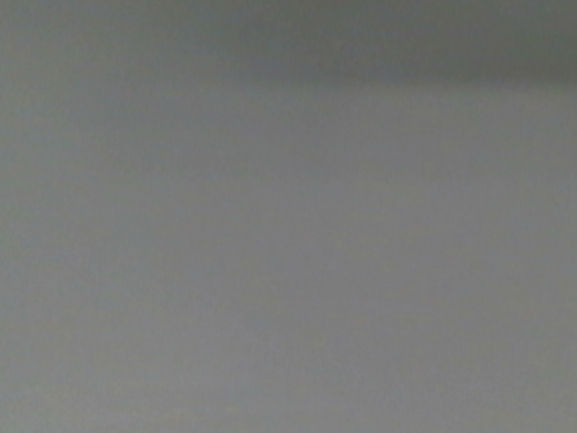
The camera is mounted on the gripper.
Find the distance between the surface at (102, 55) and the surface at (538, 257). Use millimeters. 133 mm
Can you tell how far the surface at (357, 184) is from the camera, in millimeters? 275 mm
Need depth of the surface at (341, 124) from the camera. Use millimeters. 274 mm
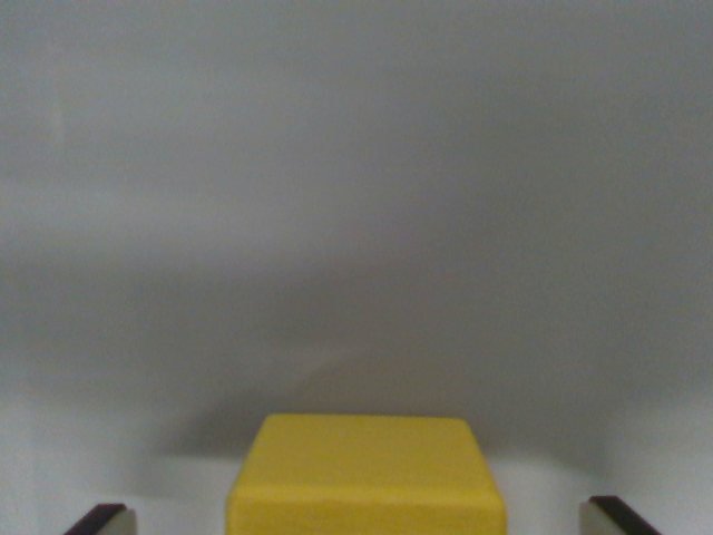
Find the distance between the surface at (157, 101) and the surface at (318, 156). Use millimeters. 36 mm
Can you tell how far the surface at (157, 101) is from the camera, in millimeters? 149 mm
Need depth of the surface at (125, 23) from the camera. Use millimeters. 148 mm
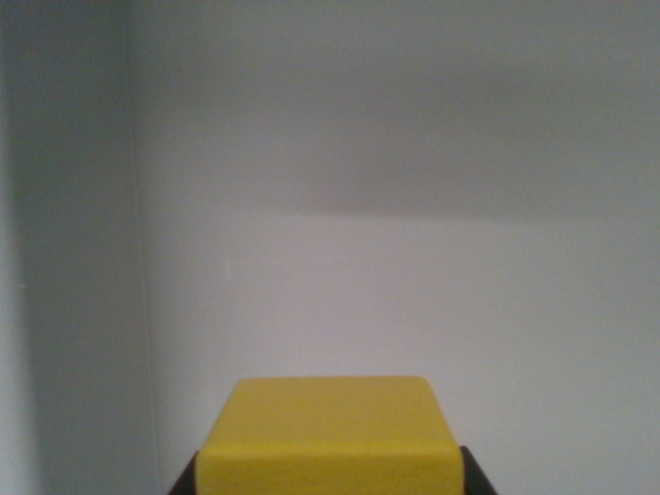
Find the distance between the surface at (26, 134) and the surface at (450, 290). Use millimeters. 193 mm
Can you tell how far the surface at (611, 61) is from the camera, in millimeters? 295 mm
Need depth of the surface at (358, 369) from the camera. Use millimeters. 310 mm
